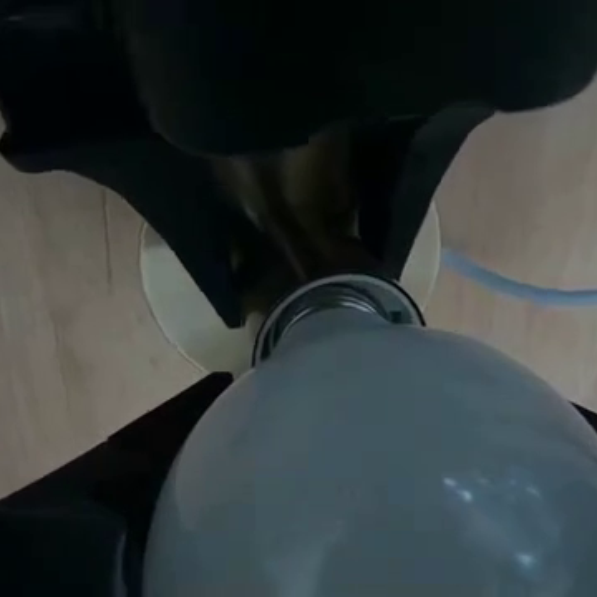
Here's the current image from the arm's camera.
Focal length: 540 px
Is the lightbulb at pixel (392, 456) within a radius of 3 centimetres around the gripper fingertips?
no
